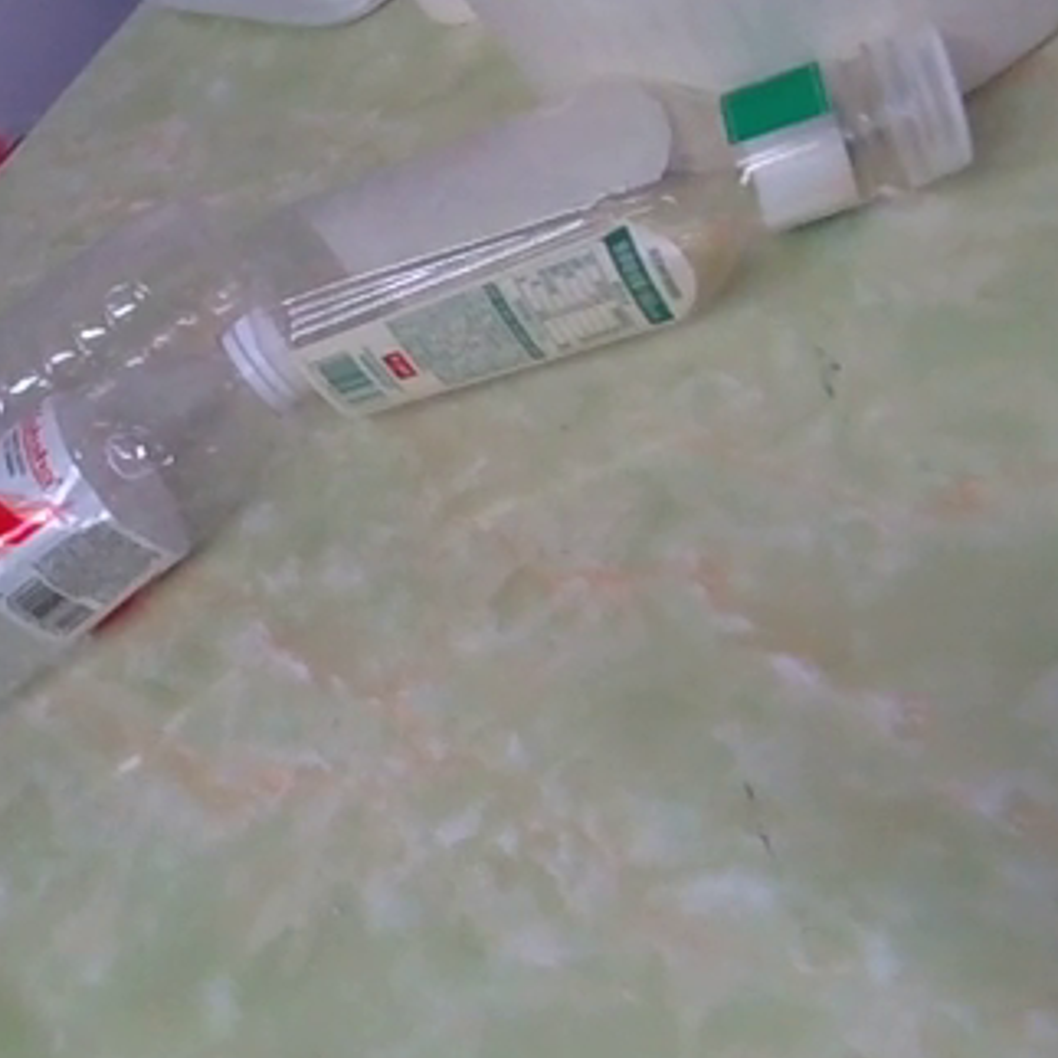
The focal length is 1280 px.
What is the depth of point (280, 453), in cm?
43.4
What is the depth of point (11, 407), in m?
0.426
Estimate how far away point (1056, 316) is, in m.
0.319
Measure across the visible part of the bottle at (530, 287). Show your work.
Physical span: about 21.5 cm
Edge pixels: (278, 404), (959, 89)
Span in the image = sqrt((959 - 278)^2 + (404 - 89)^2) = 750 px
